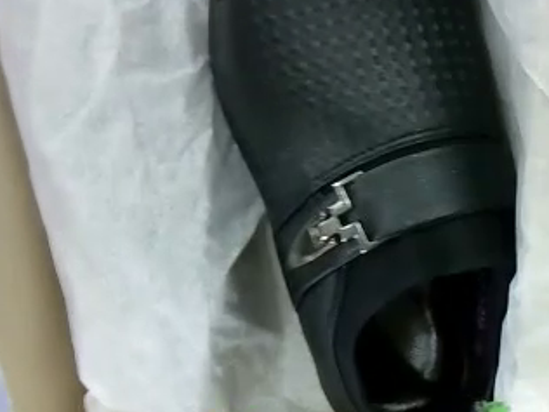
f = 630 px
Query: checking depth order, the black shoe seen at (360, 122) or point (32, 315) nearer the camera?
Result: The black shoe seen at (360, 122).
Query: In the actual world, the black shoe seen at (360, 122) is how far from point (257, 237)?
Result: 8.6 cm.
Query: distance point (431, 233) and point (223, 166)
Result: 8.9 cm.
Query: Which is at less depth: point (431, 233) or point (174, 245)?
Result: Point (431, 233).
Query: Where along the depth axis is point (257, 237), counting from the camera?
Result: 26.8 cm.
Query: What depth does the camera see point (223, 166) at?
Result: 24.4 cm.
